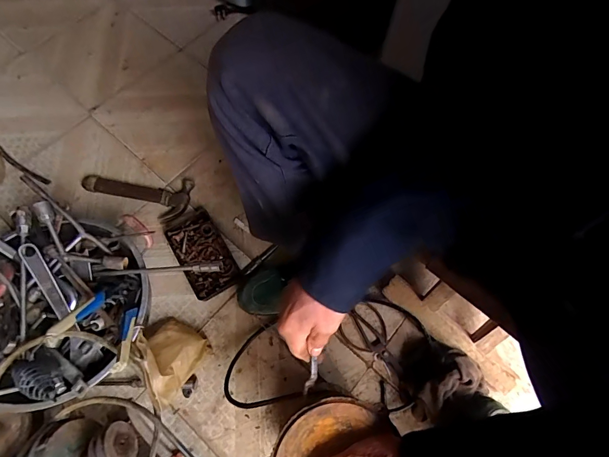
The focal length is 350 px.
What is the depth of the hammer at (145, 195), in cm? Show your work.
Edges: (81, 183), (193, 188)
Actual size across the view ≈ 25.6 cm
Size in the image = sqrt((193 - 81)^2 + (188 - 183)^2) = 112 px
Depth = focal length * actual size / size in the image = 350 * 25.6 / 112 = 80.0 cm
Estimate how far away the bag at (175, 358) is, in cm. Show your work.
Edges: (203, 336), (153, 405)
Actual size across the view ≈ 15.7 cm
Size in the image = sqrt((203 - 153)^2 + (405 - 336)^2) = 85 px
Depth = focal length * actual size / size in the image = 350 * 15.7 / 85 = 64.6 cm
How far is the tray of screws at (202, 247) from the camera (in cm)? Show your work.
Edges: (182, 215), (223, 291)
Actual size across the view ≈ 18.7 cm
Size in the image = sqrt((223 - 182)^2 + (291 - 215)^2) = 86 px
Depth = focal length * actual size / size in the image = 350 * 18.7 / 86 = 76.1 cm
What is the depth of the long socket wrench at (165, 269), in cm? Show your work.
Edges: (95, 272), (223, 267)
Actual size across the view ≈ 22.6 cm
Size in the image = sqrt((223 - 95)^2 + (272 - 267)^2) = 128 px
Depth = focal length * actual size / size in the image = 350 * 22.6 / 128 = 61.8 cm
